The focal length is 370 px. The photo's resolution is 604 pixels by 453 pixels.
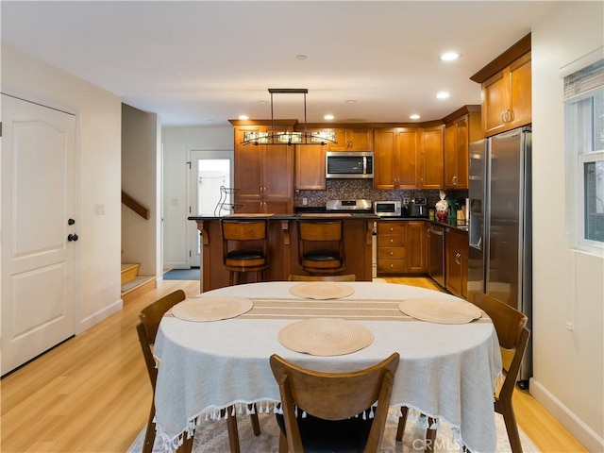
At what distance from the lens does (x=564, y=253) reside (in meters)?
2.03

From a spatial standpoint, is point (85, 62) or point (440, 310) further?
point (85, 62)

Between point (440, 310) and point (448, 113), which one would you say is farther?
point (448, 113)

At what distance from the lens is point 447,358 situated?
1203 mm

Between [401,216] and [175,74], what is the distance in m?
3.92

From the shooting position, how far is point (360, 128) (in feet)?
18.3

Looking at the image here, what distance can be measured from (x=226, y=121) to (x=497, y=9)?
3999 mm

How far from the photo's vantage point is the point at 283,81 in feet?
11.5

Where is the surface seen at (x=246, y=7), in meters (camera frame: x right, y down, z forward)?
(-0.32, -1.26, 2.12)

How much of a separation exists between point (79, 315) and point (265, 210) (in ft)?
8.87

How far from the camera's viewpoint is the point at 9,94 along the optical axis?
262 centimetres

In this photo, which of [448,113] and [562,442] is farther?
[448,113]

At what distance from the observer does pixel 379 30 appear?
2414 mm

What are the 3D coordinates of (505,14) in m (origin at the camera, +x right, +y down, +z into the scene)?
(1.21, -1.26, 2.20)

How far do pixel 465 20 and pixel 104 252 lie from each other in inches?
147

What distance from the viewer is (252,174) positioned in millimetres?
5375

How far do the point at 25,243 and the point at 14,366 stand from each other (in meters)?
0.90

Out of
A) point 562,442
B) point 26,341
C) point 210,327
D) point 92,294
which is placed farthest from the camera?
point 92,294

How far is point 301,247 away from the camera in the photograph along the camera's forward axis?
325 centimetres

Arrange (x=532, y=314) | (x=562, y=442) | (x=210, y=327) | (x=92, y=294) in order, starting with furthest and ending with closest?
(x=92, y=294) > (x=532, y=314) > (x=562, y=442) > (x=210, y=327)

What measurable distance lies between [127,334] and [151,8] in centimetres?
268

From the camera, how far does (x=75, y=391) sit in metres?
2.41

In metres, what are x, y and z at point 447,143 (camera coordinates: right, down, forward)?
(2.07, -1.17, 5.24)
